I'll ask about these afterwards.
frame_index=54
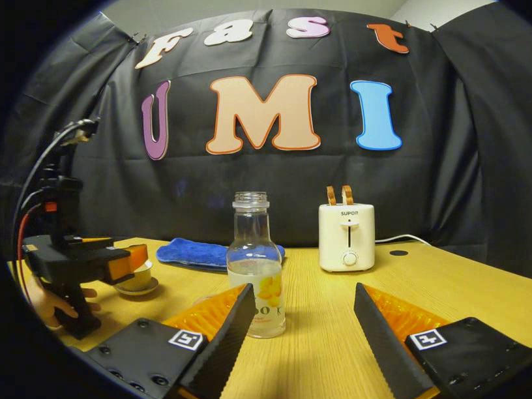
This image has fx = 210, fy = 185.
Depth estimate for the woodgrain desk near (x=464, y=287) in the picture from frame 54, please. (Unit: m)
It's 0.21 m away.
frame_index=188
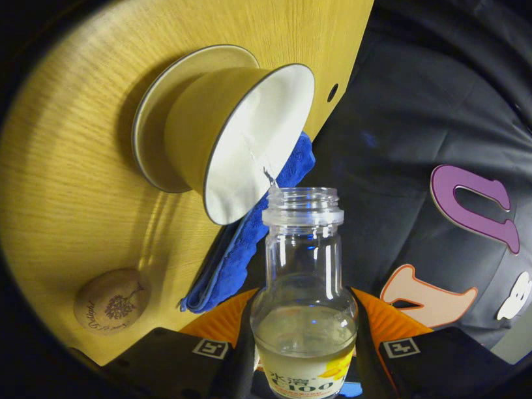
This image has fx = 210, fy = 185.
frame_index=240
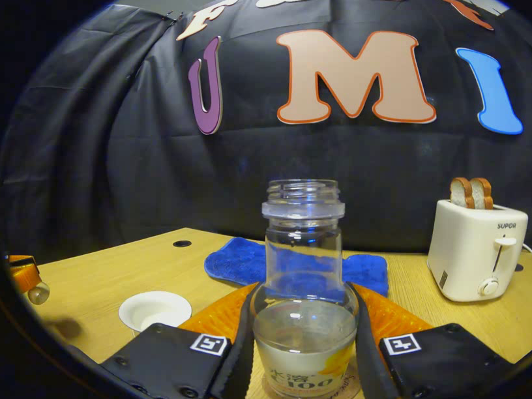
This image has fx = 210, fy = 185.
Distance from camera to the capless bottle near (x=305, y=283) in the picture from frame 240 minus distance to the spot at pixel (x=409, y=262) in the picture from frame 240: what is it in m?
I'd say -0.28 m.
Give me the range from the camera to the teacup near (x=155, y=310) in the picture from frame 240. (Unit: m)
Somewhere near 0.19 m.
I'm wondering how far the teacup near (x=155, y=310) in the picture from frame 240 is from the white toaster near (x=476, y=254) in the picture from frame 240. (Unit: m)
Close to 0.42 m.
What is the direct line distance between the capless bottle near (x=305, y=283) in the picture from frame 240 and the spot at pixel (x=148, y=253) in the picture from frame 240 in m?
The distance is about 0.56 m.
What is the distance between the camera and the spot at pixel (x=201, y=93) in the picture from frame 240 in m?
It's 0.56 m away.
